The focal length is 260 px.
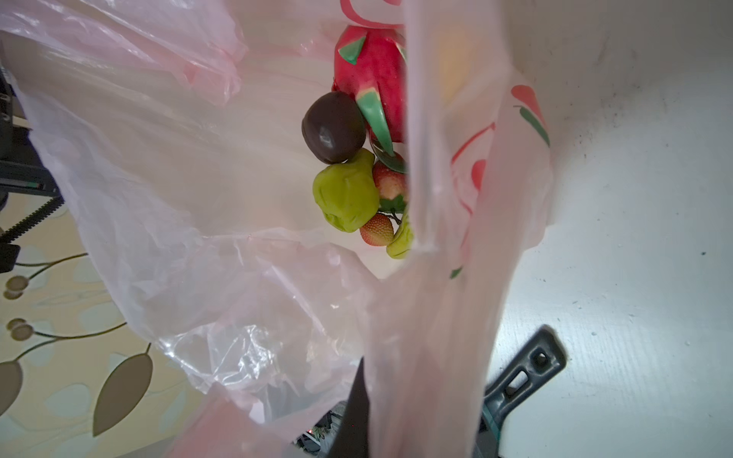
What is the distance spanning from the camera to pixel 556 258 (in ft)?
0.731

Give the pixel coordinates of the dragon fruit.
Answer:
(368,68)

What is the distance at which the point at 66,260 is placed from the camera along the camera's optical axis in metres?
0.591

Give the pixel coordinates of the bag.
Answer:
[198,159]

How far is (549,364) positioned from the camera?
0.232 meters

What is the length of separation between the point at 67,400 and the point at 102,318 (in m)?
0.160

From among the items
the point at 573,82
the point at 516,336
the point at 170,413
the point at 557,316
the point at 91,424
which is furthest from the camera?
the point at 170,413

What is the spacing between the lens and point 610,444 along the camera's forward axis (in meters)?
0.211

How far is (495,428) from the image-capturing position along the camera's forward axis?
0.271 metres

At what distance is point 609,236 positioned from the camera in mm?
199

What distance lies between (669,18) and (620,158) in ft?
0.278

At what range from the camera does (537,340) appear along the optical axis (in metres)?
0.237

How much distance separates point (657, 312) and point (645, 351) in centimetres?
3.0

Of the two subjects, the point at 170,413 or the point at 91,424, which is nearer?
the point at 91,424

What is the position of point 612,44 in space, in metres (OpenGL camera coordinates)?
(0.179, 0.125, -0.188)

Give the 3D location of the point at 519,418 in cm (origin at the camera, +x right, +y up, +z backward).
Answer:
(15.1, -17.8, -25.6)

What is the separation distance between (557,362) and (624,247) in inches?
4.20

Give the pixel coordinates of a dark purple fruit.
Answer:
[333,127]

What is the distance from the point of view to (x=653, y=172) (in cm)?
18.0

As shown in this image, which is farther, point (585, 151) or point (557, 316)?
point (557, 316)

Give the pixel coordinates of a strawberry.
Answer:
(376, 230)
